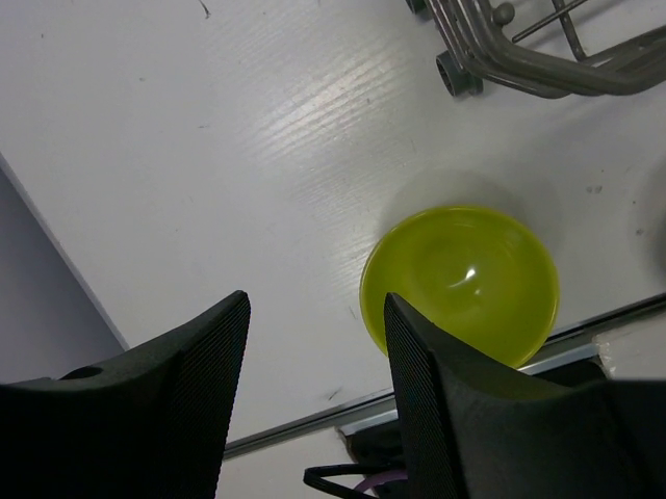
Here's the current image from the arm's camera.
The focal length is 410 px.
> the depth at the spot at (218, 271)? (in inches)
13.0
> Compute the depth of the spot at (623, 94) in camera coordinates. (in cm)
11.1
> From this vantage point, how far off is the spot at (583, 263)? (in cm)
26.9
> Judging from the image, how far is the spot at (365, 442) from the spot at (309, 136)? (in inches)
9.8
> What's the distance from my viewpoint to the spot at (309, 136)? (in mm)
283
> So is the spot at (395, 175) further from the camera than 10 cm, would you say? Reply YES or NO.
YES
